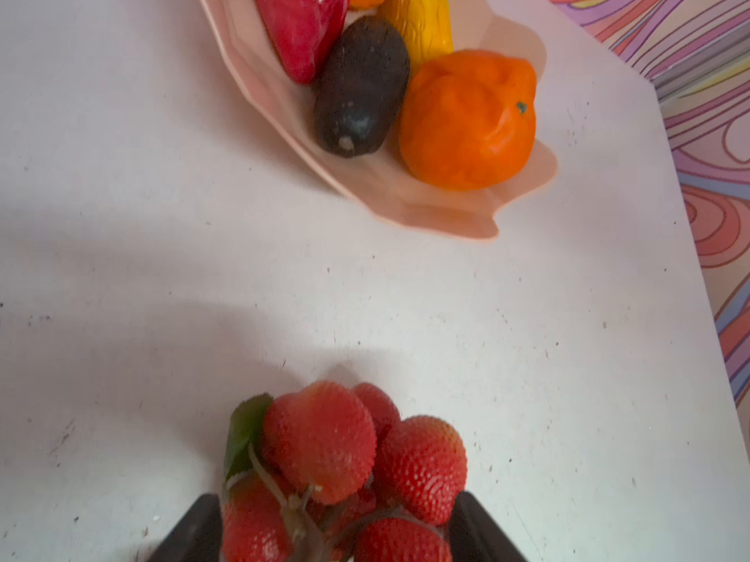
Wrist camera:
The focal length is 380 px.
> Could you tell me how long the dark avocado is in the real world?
Looks like 8.0 cm.
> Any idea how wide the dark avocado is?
Looks like 4.7 cm.
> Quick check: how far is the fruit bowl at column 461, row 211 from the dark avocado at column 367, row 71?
About 9.1 cm apart.
